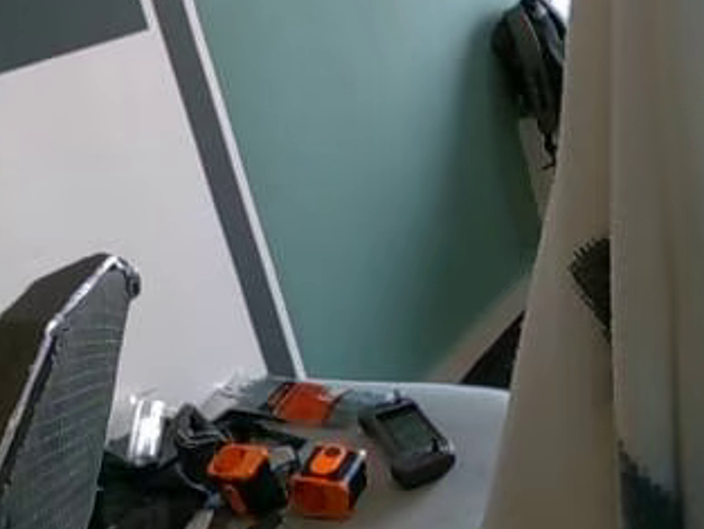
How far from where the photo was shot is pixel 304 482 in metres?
1.086

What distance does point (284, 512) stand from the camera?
3.588 feet

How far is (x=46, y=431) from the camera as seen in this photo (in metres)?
0.082

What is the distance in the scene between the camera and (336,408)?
1222 millimetres

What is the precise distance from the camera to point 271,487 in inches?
43.37

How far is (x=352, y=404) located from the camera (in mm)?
1213
